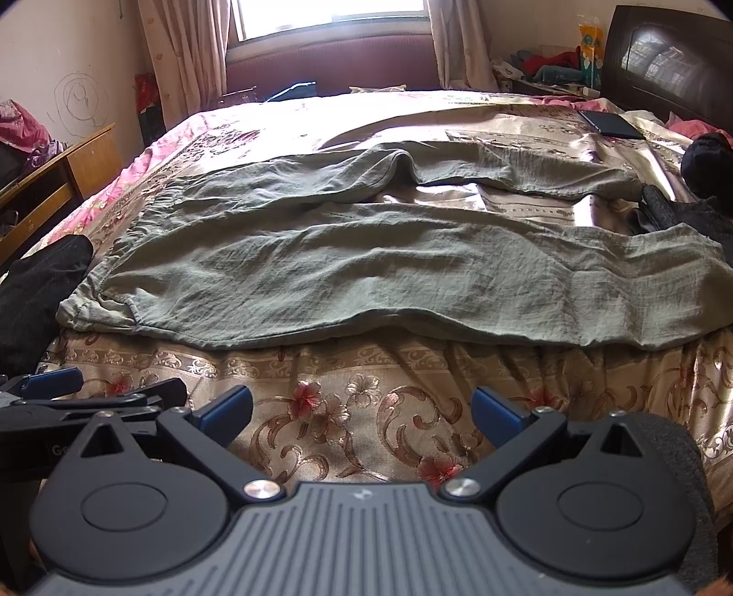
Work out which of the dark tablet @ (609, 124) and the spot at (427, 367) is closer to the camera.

The spot at (427, 367).

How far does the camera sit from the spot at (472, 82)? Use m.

About 1.689 m.

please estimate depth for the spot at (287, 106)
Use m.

About 1.044 m.

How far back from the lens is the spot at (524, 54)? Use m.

About 1.561 m.

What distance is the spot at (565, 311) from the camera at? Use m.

About 0.232 m.

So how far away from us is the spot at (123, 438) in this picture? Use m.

About 0.061 m.

